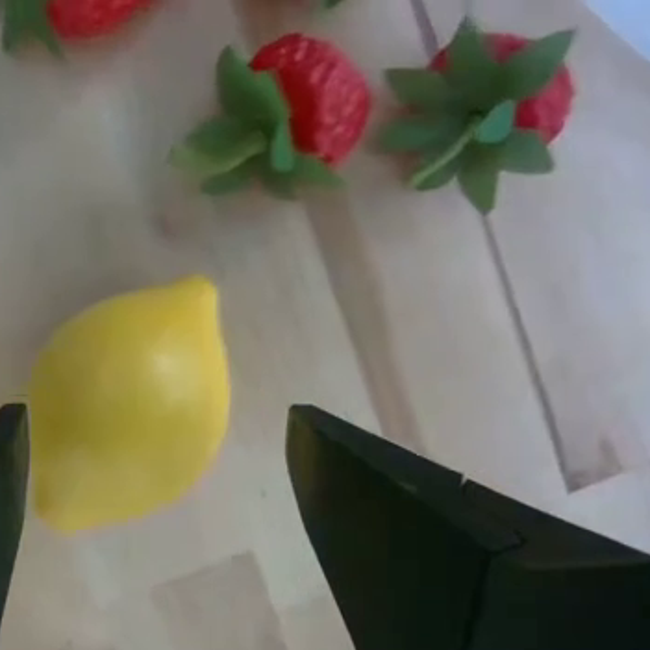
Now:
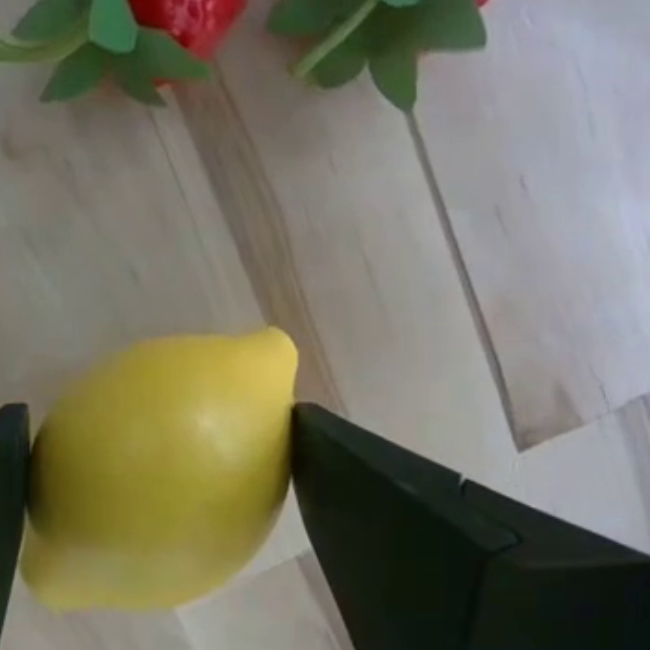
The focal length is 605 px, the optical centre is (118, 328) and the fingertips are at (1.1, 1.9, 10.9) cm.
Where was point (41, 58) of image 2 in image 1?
[214, 168]
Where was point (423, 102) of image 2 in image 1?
[499, 210]
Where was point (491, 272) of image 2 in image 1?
[548, 339]
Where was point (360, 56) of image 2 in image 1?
[452, 171]
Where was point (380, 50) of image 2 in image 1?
[467, 168]
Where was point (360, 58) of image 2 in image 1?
[451, 172]
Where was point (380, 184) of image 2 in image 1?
[458, 271]
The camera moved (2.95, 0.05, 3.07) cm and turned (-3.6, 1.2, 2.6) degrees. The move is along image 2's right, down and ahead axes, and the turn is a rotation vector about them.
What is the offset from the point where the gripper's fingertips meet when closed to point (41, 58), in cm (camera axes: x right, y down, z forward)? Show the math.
Same point in image 1: (214, 168)
Lens distortion: small
Corrected for the turn = (214, 168) rotated by (3.6, -1.2, -2.6) degrees = (194, 123)
Shift in x = 194 - 41 = 153 px
Pixels from centre = 194 - 118 = 76 px
Depth = (focal length * move right - pixels from centre * move ahead) / shift = (605 * 2.95 - 76 * 3.07) / 153 = (1784.75 - 233.32) / 153 = 1551.43 / 153 = 10.1 cm
Right of the camera = (x - centre x) * depth / focal length = (41 - 118) * 10.1 / 605 = -1.3 cm
Down from the camera = (y - centre y) * depth / focal length = (58 - 328) * 10.1 / 605 = -4.5 cm
From the fingertips = (right, down, depth) - fingertips = (-1.3, -4.5, 10.1) - (1.1, 1.9, 10.9) = (-2.4, -6.4, -0.8) cm
Between the fingers? no
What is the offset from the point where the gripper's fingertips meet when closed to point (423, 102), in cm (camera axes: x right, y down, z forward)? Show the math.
Same point in image 1: (499, 210)
Lens distortion: small
Corrected for the turn = (499, 210) rotated by (3.6, -1.2, -2.6) degrees = (481, 155)
Shift in x = 481 - 423 = 58 px
Pixels from centre = 481 - 118 = 363 px
Depth = (focal length * move right - pixels from centre * move ahead) / shift = (605 * 2.95 - 363 * 3.07) / 58 = (1784.75 - 1114.41) / 58 = 670.34 / 58 = 11.6 cm
Right of the camera = (x - centre x) * depth / focal length = (423 - 118) * 11.6 / 605 = 5.8 cm
Down from the camera = (y - centre y) * depth / focal length = (102 - 328) * 11.6 / 605 = -4.3 cm
From the fingertips = (right, down, depth) - fingertips = (5.8, -4.3, 11.6) - (1.1, 1.9, 10.9) = (4.7, -6.2, 0.7) cm
Between the fingers? no
